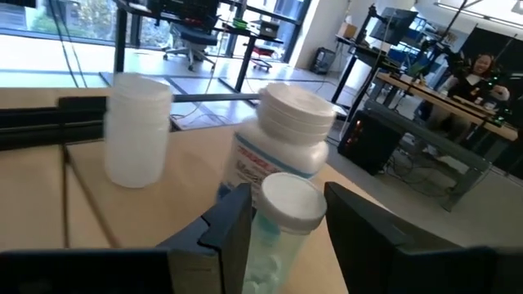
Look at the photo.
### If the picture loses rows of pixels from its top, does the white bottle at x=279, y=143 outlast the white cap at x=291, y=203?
no

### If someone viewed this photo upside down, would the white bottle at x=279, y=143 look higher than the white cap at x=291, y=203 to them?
no

